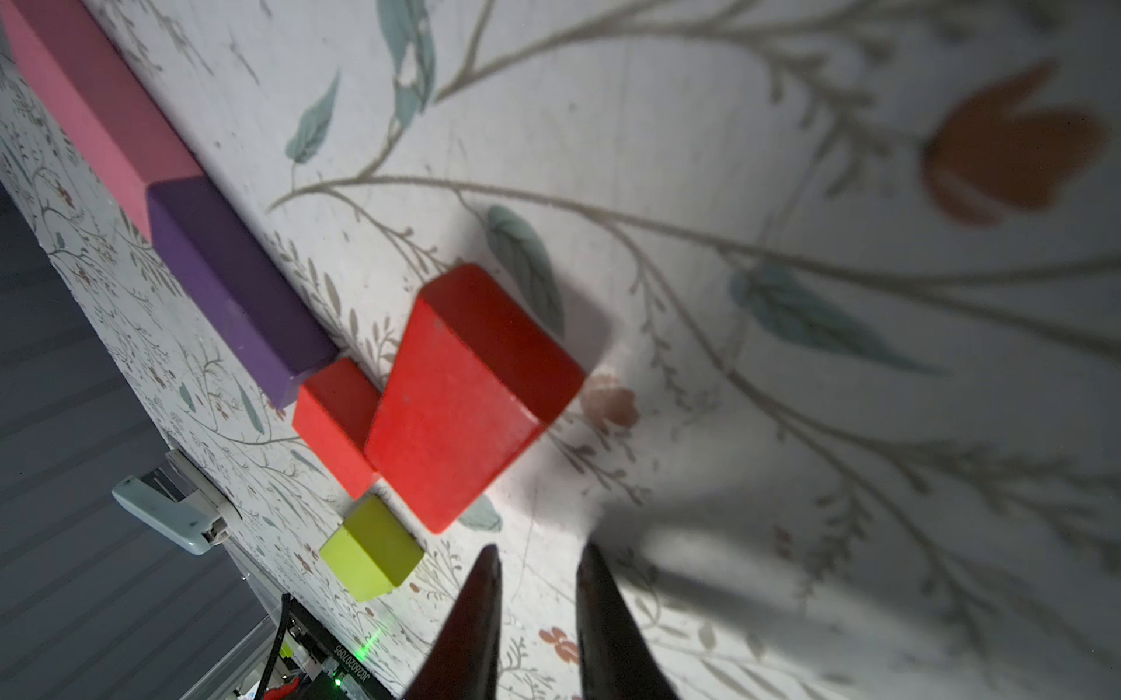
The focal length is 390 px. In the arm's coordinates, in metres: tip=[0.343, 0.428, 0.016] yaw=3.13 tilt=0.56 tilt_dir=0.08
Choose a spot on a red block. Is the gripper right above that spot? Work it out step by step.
Red block: at (484, 380)
Where the gripper would land: (558, 546)
Gap right in the image ≈ -0.006 m
Gap up in the image ≈ 0.056 m
Image right, in the arm's axes = (cos(yaw), sin(yaw)) = (cos(3.13), sin(3.13)) = (-1.000, 0.012)
Image up, in the arm's axes = (-sin(yaw), cos(yaw)) = (-0.012, -1.000)
Move = gap right · image right + gap up · image up = -0.006 · (-1.000, 0.012) + 0.056 · (-0.012, -1.000) = (0.005, -0.056) m
New position = tip + move = (0.343, 0.428) + (0.005, -0.056) = (0.348, 0.372) m
Distance to move = √(0.005² + (-0.056)²) = 0.056 m
Lined up (within 0.02 m)? 0.056 ≥ 0.02, so no
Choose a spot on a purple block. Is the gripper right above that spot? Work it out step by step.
Purple block: at (216, 258)
Where the gripper would land: (558, 546)
Gap right in the image ≈ -0.099 m
Gap up in the image ≈ 0.057 m
Image right, in the arm's axes = (cos(yaw), sin(yaw)) = (cos(3.13), sin(3.13)) = (-1.000, 0.012)
Image up, in the arm's axes = (-sin(yaw), cos(yaw)) = (-0.012, -1.000)
Move = gap right · image right + gap up · image up = -0.099 · (-1.000, 0.012) + 0.057 · (-0.012, -1.000) = (0.098, -0.058) m
New position = tip + move = (0.343, 0.428) + (0.098, -0.058) = (0.441, 0.370) m
Distance to move = √(0.098² + (-0.058)²) = 0.114 m
Lined up (within 0.02 m)? 0.114 ≥ 0.02, so no
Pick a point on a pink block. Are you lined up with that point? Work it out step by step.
Pink block: at (103, 122)
Where the gripper would land: (558, 546)
Gap right in the image ≈ -0.128 m
Gap up in the image ≈ 0.087 m
Image right, in the arm's axes = (cos(yaw), sin(yaw)) = (cos(3.13), sin(3.13)) = (-1.000, 0.012)
Image up, in the arm's axes = (-sin(yaw), cos(yaw)) = (-0.012, -1.000)
Move = gap right · image right + gap up · image up = -0.128 · (-1.000, 0.012) + 0.087 · (-0.012, -1.000) = (0.127, -0.089) m
New position = tip + move = (0.343, 0.428) + (0.127, -0.089) = (0.470, 0.339) m
Distance to move = √(0.127² + (-0.089)²) = 0.155 m
Lined up (within 0.02 m)? 0.155 ≥ 0.02, so no
